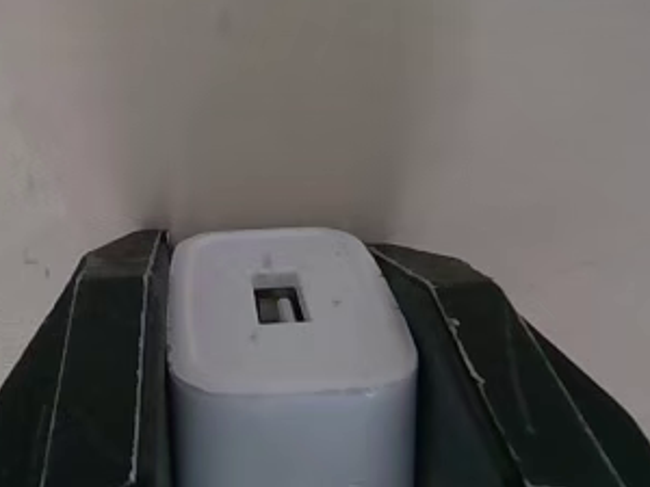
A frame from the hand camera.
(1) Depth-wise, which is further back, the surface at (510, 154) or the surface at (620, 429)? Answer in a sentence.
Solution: The surface at (510, 154), it's more distant.
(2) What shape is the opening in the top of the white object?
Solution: Roughly rectangular
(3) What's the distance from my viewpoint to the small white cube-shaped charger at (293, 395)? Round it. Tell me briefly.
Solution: 0.07 m.
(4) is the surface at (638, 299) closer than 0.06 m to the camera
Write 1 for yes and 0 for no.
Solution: 0
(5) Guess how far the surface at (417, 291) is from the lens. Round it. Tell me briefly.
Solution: About 0.08 m from the camera.
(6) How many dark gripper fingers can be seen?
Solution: There are two dark gripper fingers.
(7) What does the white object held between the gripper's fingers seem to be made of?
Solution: Hard, smooth plastic
